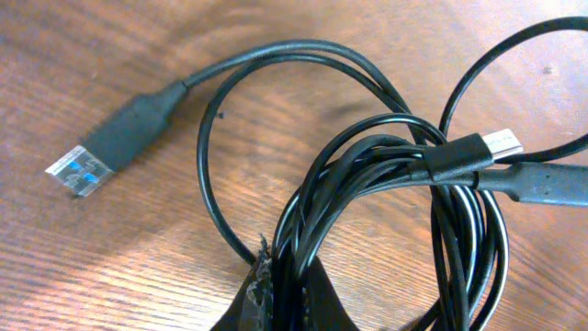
Which is further into the scene, the spot at pixel (303, 32) or the spot at pixel (265, 265)? spot at pixel (303, 32)
Which is further into the scene, the spot at pixel (319, 126) or the spot at pixel (139, 107)? spot at pixel (319, 126)
Which is further into the scene, the spot at pixel (351, 307) or the spot at pixel (180, 203)? spot at pixel (351, 307)
Q: distance between the spot at pixel (319, 126) and the spot at pixel (265, 265)? [millimeters] 83
